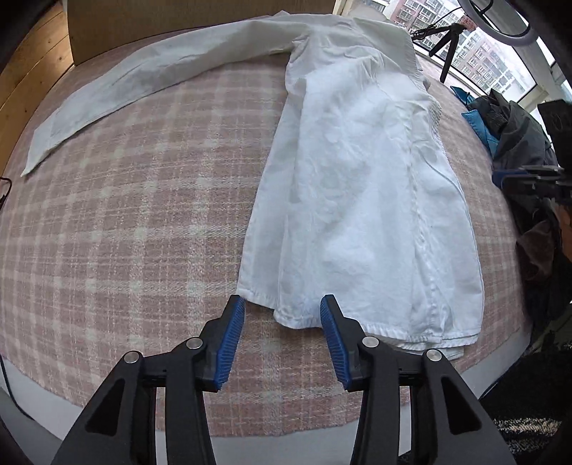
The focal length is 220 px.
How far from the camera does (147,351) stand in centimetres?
11.1

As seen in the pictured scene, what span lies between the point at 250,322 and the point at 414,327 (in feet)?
0.369

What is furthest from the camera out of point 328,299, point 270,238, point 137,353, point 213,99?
point 213,99

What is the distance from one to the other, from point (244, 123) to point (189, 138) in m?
0.048

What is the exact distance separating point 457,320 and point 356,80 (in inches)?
9.50

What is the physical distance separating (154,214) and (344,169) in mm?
136

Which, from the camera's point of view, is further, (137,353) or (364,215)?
(364,215)

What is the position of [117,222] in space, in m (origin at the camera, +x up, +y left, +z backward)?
(0.014, 0.121, -0.128)

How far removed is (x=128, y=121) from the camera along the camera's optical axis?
0.151m

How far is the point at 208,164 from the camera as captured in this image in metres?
0.151

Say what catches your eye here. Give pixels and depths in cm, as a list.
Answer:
- pink plaid bed (125, 214): 13.1 cm

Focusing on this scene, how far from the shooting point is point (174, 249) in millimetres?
132

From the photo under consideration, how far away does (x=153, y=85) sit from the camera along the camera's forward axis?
0.551 feet

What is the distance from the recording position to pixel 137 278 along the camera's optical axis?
0.122 metres

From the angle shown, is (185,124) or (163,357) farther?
(185,124)

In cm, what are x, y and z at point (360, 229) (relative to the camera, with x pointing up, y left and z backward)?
(0.8, -5.0, -13.6)

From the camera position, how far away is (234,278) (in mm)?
134

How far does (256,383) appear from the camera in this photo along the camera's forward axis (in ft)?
0.389
